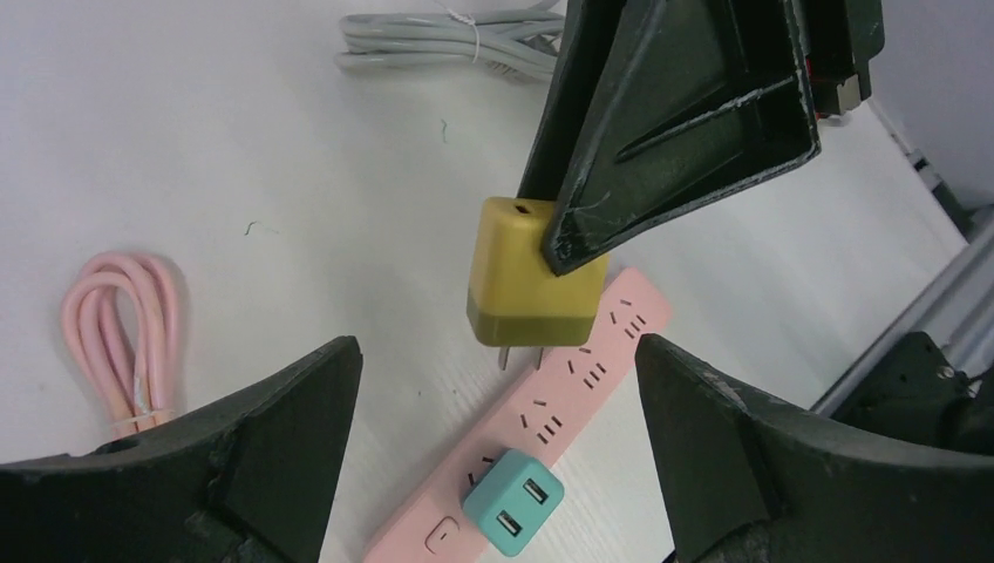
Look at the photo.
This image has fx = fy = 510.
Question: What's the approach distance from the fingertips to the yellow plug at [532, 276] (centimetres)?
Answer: 2.0 centimetres

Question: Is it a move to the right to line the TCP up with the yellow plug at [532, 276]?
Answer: yep

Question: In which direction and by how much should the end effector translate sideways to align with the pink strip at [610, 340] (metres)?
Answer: 0.066 metres to the right

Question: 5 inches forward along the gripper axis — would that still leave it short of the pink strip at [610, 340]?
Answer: nope

